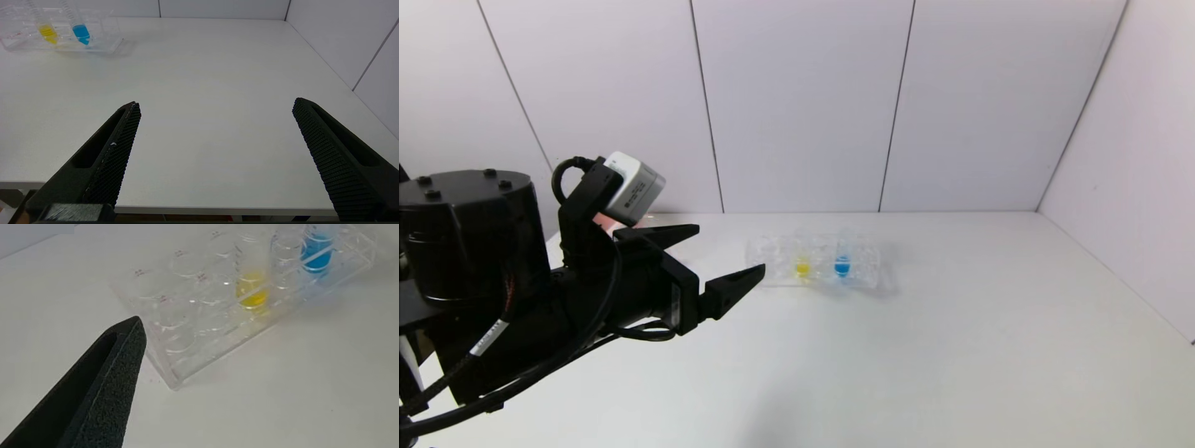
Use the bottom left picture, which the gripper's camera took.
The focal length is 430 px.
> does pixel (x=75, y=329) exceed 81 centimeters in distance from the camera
No.
